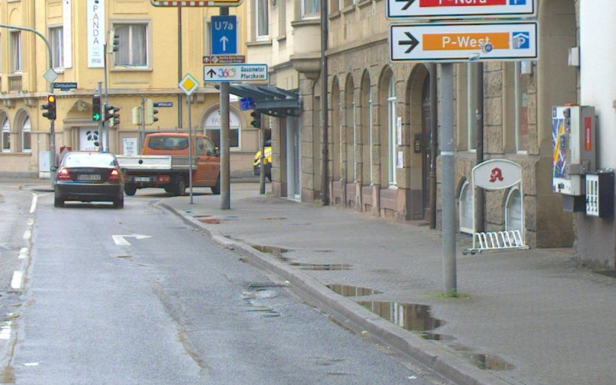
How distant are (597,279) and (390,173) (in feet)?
70.0

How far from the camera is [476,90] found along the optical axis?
32919mm

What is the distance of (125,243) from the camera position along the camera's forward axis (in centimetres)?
3115

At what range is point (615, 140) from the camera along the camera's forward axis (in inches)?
957

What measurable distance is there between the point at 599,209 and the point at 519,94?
4.93 metres

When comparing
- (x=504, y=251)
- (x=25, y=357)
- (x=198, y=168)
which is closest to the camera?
(x=25, y=357)

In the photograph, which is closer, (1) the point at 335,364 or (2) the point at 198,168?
(1) the point at 335,364

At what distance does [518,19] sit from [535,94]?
8543 mm

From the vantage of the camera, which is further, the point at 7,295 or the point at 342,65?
the point at 342,65

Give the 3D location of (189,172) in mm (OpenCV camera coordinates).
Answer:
(-3603, -602, 63543)

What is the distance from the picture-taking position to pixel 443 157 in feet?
124

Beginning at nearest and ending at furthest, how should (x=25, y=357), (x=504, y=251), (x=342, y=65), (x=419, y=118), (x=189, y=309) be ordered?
(x=25, y=357)
(x=189, y=309)
(x=504, y=251)
(x=419, y=118)
(x=342, y=65)

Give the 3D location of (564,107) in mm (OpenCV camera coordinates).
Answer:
(3323, -1093, 27460)

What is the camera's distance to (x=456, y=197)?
112ft

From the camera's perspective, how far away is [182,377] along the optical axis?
14161 mm

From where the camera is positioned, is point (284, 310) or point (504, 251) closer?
point (284, 310)

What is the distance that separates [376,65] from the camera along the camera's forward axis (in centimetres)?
4350

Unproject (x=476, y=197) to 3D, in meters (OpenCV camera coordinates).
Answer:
(2.63, 0.08, 32.92)

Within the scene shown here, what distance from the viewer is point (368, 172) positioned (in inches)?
1796

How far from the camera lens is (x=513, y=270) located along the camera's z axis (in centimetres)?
2378

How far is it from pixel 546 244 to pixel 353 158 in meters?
20.6

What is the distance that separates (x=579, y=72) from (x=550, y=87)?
1.54 feet

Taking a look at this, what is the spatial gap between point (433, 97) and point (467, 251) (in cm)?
1042
